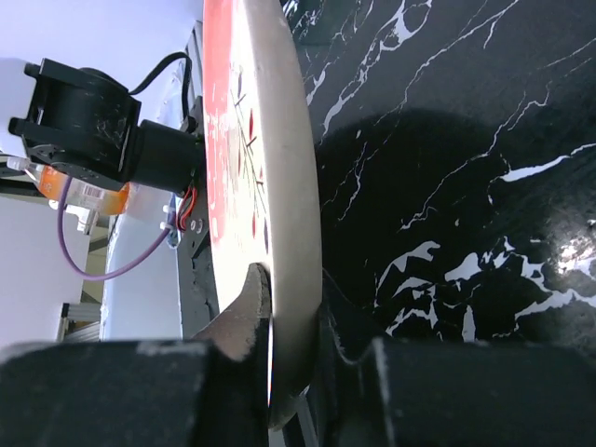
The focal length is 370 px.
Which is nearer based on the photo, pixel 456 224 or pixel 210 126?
pixel 456 224

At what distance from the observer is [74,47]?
54.2 centimetres

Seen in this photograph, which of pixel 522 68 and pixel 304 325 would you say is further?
pixel 522 68

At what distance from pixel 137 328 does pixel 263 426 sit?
0.466 m

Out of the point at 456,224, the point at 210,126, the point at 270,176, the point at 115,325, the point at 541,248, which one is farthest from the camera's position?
the point at 115,325

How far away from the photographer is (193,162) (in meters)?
0.357

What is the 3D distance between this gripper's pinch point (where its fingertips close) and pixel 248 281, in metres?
0.032

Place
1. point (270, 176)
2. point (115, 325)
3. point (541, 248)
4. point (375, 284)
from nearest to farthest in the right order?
point (270, 176) < point (541, 248) < point (375, 284) < point (115, 325)

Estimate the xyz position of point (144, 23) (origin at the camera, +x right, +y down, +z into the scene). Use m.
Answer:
(-0.236, -0.306, 0.542)

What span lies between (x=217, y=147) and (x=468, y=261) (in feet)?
0.546

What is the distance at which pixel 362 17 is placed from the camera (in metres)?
0.208

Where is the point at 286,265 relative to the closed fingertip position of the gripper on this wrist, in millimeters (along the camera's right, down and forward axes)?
(-2, -10, -58)

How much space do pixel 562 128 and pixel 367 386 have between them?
0.113 m

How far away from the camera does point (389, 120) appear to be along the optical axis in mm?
174

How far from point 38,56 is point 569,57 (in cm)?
66.9

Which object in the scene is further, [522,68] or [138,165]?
[138,165]

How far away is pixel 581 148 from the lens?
0.349ft

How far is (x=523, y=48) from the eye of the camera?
126 mm

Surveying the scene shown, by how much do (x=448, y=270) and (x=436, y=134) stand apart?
0.186ft

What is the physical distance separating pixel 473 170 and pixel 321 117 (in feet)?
0.369

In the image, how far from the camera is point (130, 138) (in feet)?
1.050

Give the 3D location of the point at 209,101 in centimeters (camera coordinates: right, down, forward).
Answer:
(-6.1, -8.4, 24.2)

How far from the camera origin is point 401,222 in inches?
6.16

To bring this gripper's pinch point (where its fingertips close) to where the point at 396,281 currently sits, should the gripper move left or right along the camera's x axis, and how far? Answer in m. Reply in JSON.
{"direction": "right", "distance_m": 0.041}

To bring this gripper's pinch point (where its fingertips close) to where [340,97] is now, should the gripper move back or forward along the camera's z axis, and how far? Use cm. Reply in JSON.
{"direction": "forward", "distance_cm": 6.2}

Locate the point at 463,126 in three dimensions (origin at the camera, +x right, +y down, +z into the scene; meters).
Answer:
(0.063, -0.039, 0.140)

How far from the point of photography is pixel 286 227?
90 mm
